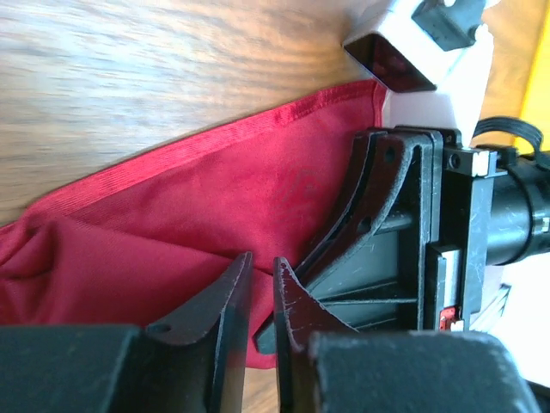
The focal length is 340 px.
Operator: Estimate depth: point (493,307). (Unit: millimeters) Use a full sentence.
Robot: Point (493,307) sits 641 mm from the camera.
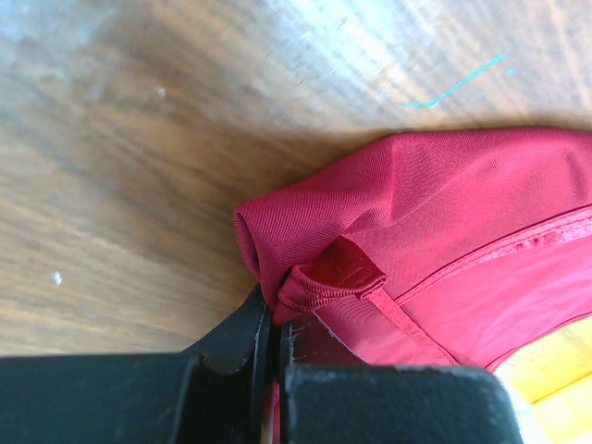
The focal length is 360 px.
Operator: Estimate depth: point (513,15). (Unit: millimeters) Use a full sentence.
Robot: Point (513,15) sits 103 mm from the camera.
